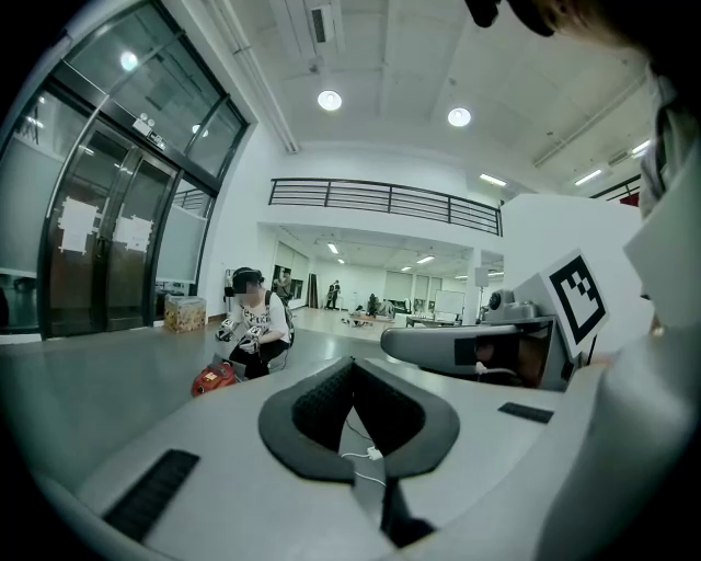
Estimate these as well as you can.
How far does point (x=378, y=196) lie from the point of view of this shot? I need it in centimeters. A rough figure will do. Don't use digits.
Three hundred eighty-two centimetres
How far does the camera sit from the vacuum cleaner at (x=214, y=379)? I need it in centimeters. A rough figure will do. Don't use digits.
Seventy-two centimetres
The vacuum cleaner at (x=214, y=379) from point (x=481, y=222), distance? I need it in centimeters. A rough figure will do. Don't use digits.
Five hundred fifty-eight centimetres
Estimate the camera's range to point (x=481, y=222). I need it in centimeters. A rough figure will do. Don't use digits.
Three hundred sixty-two centimetres
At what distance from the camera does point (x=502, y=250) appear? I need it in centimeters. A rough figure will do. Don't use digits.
Three hundred thirty-six centimetres
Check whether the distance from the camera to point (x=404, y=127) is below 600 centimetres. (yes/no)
Yes
